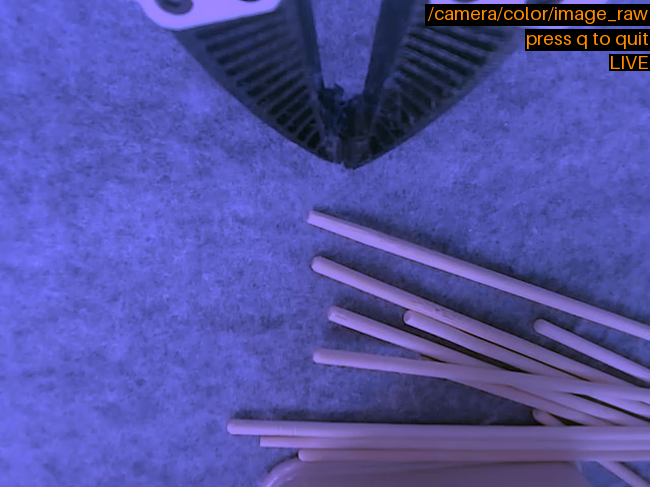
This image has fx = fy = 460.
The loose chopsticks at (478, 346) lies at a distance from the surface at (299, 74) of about 0.131 metres.
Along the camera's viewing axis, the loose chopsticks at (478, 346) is 0.179 metres out.
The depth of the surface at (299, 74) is 0.095 metres.
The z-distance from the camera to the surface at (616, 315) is 0.185 metres.
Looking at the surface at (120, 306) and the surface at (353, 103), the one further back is the surface at (120, 306).
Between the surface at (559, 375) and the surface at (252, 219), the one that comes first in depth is the surface at (252, 219).
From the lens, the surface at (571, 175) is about 0.164 metres away.
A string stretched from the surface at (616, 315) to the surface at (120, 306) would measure 0.191 metres.
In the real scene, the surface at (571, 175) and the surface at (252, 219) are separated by 0.114 metres, point to point.
